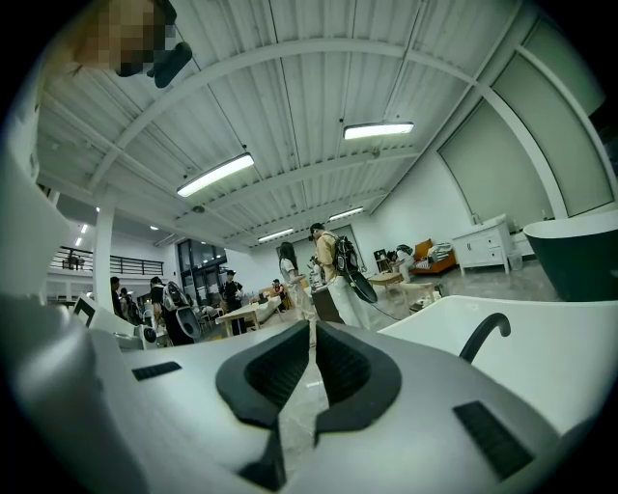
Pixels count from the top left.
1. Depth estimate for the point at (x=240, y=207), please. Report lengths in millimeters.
3150 millimeters.
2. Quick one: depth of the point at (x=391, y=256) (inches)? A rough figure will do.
148 inches.
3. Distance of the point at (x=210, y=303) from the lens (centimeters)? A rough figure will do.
496 centimeters.
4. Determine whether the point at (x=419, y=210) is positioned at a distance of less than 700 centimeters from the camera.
Yes.
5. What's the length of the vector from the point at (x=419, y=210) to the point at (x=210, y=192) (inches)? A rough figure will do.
195 inches.
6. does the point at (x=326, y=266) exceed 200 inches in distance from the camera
No.
